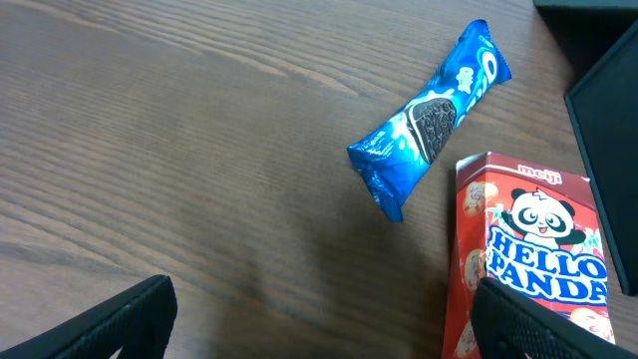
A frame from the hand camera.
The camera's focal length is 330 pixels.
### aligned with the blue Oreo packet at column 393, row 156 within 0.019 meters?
No.

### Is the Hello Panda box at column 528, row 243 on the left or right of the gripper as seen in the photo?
Right.

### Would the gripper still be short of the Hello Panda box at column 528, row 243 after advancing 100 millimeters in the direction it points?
No.

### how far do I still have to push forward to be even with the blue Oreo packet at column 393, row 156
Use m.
0.101 meters.

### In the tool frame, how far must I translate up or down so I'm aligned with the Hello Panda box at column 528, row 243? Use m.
Down: 0.025 meters.

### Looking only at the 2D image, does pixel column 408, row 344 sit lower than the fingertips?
Yes.

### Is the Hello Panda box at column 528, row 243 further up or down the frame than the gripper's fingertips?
Up.

